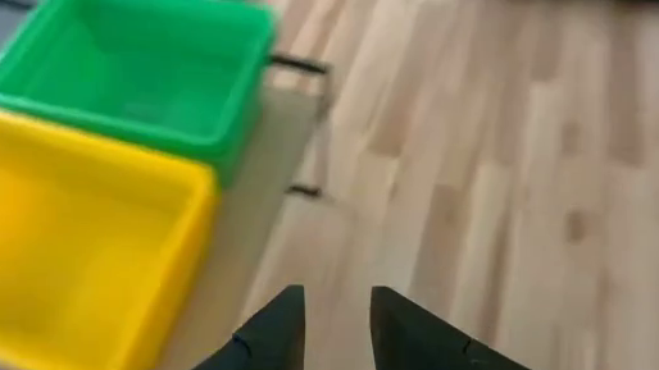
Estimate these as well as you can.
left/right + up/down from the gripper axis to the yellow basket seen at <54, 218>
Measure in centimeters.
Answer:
Left: 18.1 centimetres and down: 3.0 centimetres
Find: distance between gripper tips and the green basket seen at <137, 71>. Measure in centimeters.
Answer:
About 29.6 centimetres
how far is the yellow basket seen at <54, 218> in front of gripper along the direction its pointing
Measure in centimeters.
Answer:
About 16.8 centimetres
